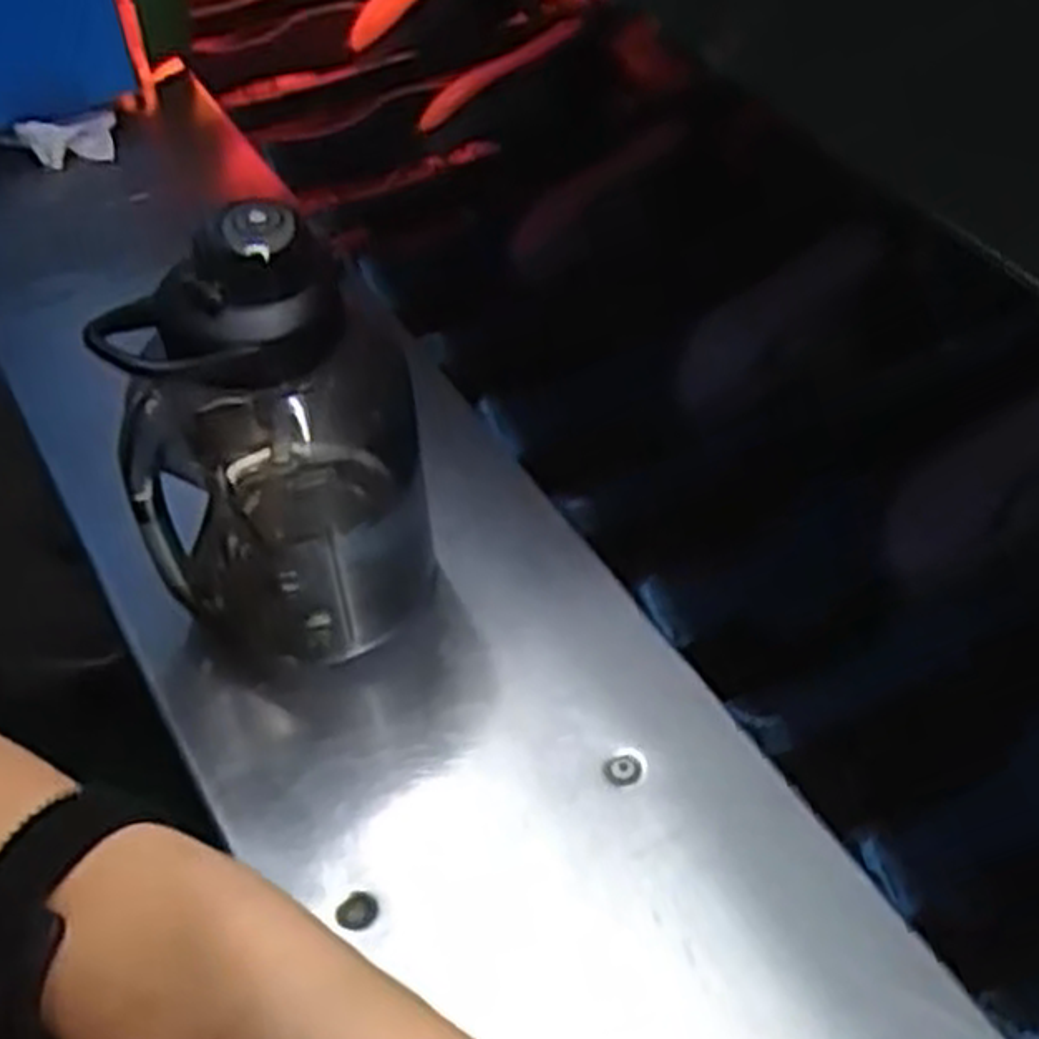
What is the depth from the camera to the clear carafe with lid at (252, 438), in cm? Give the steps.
Edges: (219, 210), (347, 661)
Physical size across the line of sight ≈ 22.2 cm
Size in pixels = √((347 - 219)² + (661 - 210)²) = 469 px
Focal length ≈ 1240 px
Distance = focal length × physical size / size in pixels = 1240 × 22.2 / 469 = 58.7 cm
